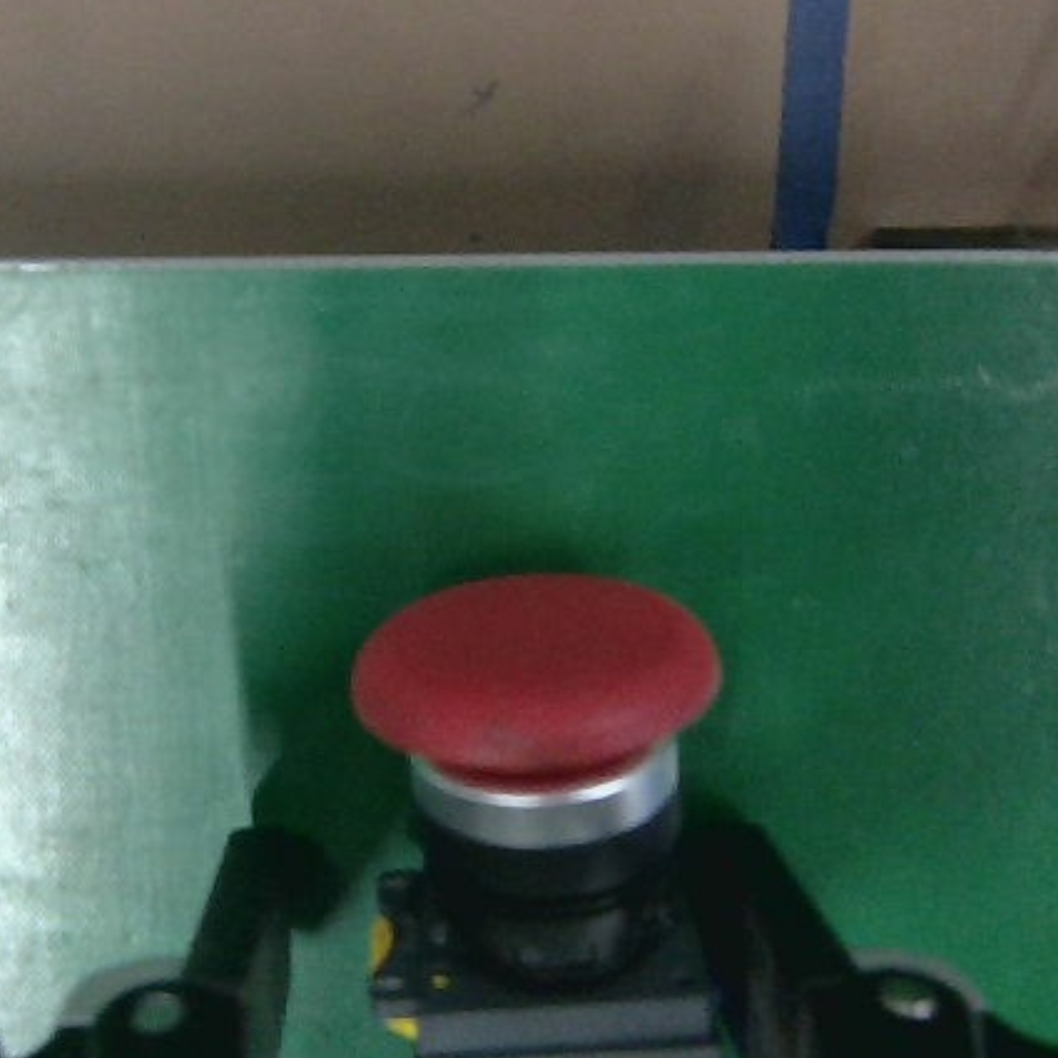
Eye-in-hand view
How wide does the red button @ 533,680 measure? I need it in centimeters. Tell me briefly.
About 3.9 centimeters, judging by the image.

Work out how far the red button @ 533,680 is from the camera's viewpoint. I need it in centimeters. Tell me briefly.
12.0 centimeters, roughly.

